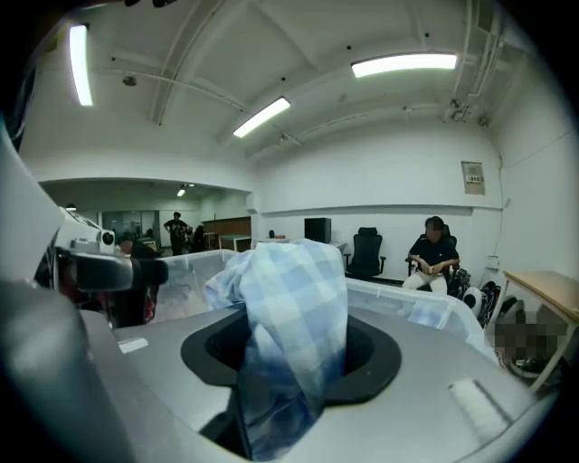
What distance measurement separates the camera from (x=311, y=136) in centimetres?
262.7

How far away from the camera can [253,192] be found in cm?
395.5

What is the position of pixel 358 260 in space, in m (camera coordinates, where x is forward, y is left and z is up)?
(2.261, -1.227, -0.452)

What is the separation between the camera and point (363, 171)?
2243mm

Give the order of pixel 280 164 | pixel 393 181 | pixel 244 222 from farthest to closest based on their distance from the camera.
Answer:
pixel 244 222
pixel 280 164
pixel 393 181

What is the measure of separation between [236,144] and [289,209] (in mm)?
2315

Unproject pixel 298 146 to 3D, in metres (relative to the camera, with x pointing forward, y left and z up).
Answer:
(3.012, -0.231, 2.204)

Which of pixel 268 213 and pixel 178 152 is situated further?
pixel 268 213

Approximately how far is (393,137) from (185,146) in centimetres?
421.5

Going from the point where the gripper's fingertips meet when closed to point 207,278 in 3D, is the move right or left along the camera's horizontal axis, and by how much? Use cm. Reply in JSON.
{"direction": "left", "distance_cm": 28.0}

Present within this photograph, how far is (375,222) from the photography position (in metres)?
2.289

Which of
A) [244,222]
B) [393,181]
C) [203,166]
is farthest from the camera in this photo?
[244,222]

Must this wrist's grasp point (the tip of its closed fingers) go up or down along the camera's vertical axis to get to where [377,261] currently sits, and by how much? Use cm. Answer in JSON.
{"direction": "down", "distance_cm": 39.2}

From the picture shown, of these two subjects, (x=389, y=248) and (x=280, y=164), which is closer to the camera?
(x=389, y=248)

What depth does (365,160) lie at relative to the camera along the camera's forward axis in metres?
2.178

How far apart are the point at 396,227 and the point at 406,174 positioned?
944 millimetres

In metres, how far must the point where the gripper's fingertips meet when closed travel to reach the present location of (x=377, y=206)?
2.742

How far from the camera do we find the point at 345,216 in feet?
8.702

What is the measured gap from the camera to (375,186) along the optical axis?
7.058 feet

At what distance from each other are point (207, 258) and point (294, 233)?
10.144 feet

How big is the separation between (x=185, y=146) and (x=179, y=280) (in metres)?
3.504

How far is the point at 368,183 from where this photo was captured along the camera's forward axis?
222.1 centimetres

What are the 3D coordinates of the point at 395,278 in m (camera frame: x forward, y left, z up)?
(2.111, -1.974, -0.792)

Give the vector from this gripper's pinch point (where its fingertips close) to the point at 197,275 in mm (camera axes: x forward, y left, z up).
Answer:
(297, 304, -82)

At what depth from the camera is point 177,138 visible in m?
2.119

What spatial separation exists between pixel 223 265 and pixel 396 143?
9.996ft

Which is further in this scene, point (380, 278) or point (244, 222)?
point (244, 222)
